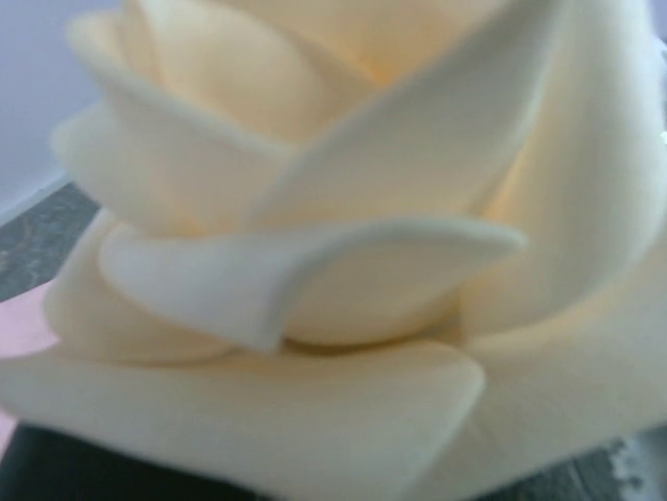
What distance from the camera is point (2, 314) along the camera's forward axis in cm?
54.5

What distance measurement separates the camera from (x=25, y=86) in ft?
1.903

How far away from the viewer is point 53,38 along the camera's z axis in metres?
0.579

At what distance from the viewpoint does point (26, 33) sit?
54.7cm
